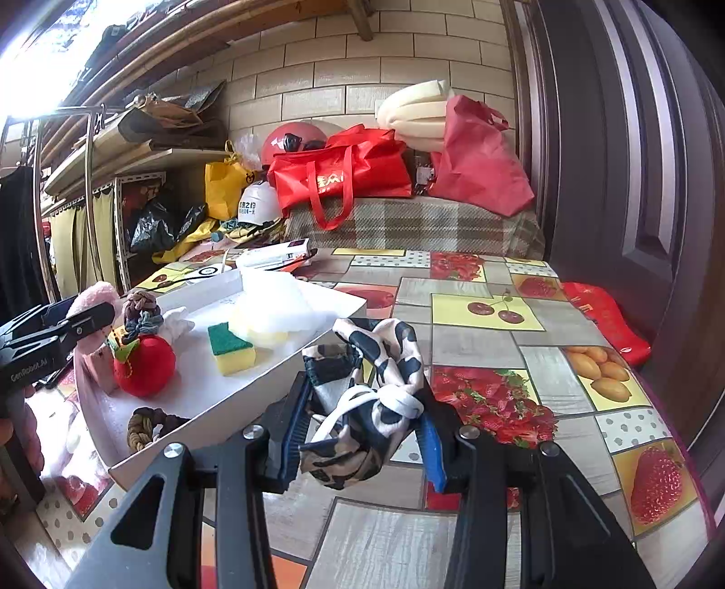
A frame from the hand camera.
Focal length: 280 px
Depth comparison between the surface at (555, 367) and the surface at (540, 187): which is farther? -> The surface at (540, 187).
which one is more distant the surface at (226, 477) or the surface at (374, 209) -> The surface at (374, 209).
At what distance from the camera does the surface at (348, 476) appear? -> Around 3.4 inches.
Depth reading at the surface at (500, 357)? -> Around 10.8 inches.
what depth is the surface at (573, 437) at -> Around 6.4 inches.
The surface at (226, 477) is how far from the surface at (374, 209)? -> Around 29.1 inches.
